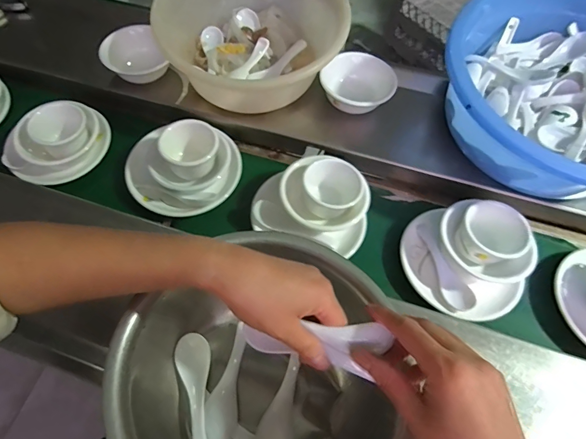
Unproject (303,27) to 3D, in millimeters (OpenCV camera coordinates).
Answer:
(15, -309, 615)

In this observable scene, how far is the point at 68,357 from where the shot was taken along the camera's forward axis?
40.4cm

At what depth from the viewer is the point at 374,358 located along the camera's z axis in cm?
28.4

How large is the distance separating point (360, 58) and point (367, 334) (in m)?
0.435

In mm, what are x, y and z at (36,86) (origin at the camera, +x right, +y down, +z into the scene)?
(-421, -219, 581)

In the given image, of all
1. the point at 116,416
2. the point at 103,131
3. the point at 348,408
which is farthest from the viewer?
the point at 103,131

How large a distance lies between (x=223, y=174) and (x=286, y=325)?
1.022 ft

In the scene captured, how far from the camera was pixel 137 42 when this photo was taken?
0.585 m

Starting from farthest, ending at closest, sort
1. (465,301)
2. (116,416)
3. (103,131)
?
(103,131) > (465,301) > (116,416)

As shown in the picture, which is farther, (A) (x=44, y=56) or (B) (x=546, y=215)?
(A) (x=44, y=56)

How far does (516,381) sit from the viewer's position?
0.428 meters

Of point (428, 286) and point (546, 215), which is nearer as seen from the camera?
point (428, 286)

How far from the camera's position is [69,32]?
28.05 inches

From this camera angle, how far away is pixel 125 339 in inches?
11.95

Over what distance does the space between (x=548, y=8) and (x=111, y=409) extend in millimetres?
731

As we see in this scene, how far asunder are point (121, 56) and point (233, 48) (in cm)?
17.8

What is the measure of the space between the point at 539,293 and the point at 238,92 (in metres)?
0.479

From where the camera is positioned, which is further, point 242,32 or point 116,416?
point 242,32

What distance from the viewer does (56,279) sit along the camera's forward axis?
26.5 centimetres

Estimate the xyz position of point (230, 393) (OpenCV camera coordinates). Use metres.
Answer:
(-0.062, 0.171, 0.368)

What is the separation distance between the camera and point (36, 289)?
26.3cm

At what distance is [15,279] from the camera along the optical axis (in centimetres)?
25.7

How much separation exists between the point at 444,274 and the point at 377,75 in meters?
0.305
